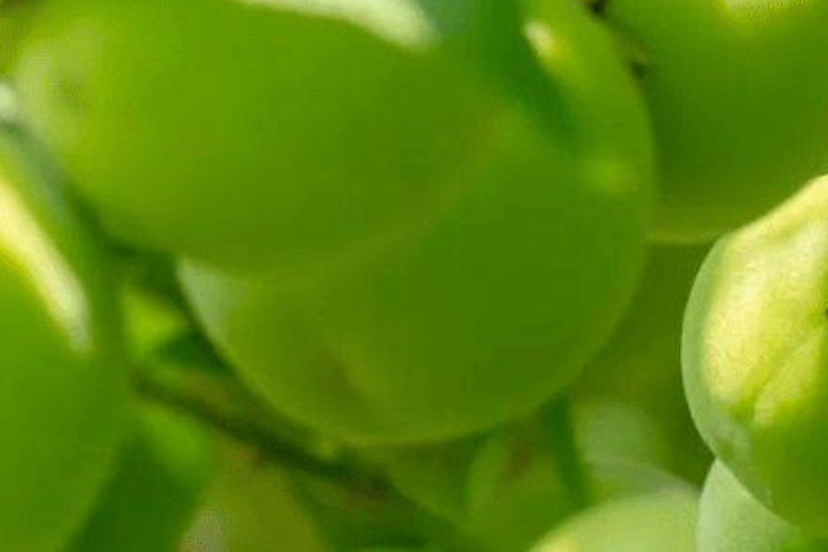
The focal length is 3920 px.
(1) How long is the unripe green plum @ (235, 116) please?
Solution: Roughly 3.7 cm
(2) What's the distance to the unripe green plum @ (235, 116) from the camera position?
Solution: Roughly 29.7 cm
